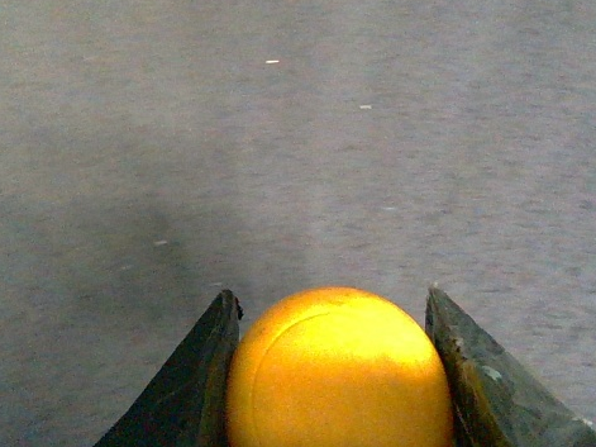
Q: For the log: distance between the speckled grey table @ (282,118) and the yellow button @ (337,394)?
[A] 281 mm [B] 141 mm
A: A
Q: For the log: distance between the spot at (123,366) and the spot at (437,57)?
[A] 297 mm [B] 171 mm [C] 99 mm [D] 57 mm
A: A
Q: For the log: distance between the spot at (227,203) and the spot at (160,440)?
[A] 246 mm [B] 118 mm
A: A
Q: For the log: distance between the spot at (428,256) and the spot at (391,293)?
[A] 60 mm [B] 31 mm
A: B
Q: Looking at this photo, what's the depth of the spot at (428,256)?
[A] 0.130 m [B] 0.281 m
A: B
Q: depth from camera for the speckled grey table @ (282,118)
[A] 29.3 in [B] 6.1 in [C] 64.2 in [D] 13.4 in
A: D
